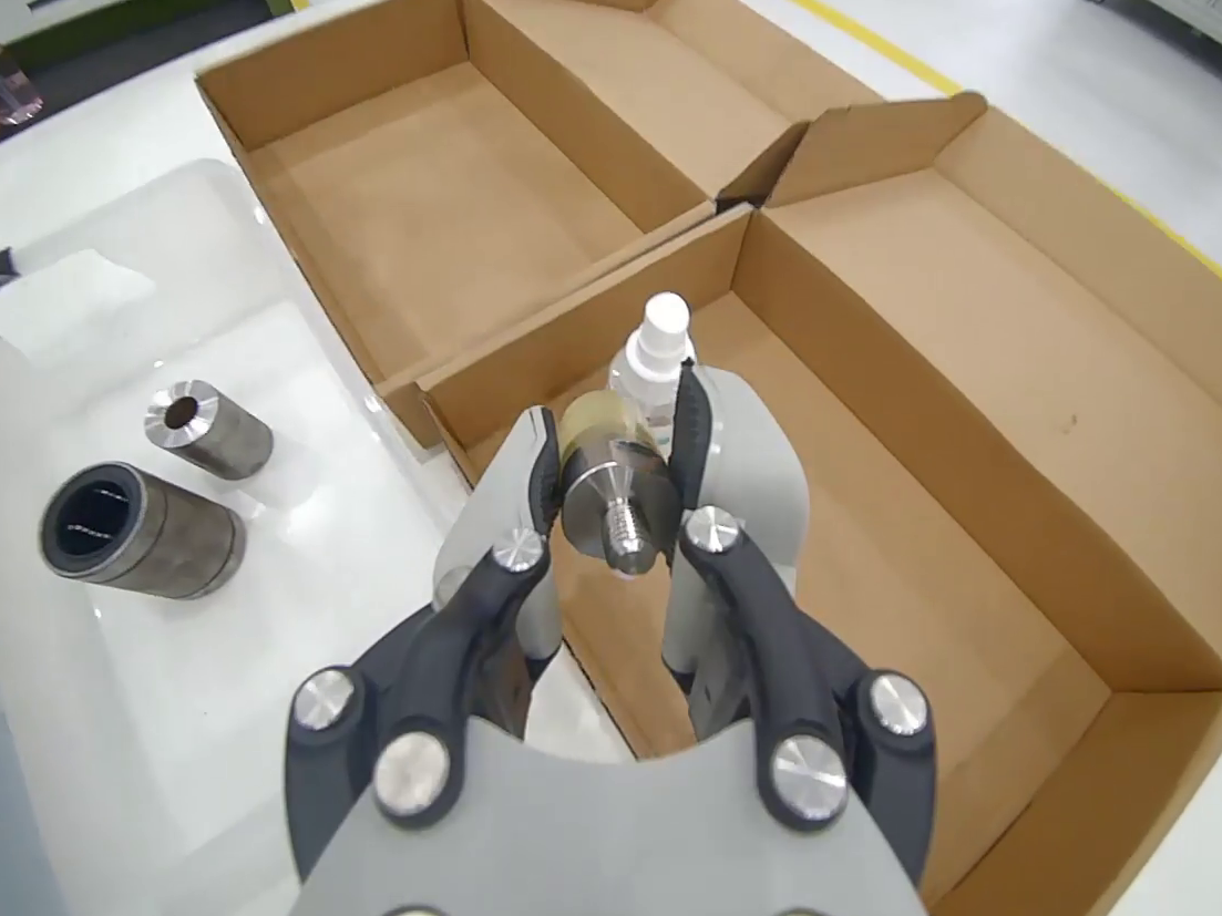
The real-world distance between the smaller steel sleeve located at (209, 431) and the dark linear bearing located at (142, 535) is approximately 0.060 m.
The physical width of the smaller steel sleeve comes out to 0.038 m.
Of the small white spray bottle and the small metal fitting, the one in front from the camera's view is the small metal fitting.
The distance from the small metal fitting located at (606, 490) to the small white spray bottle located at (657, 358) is 0.087 m.
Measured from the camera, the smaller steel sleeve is 0.256 m away.
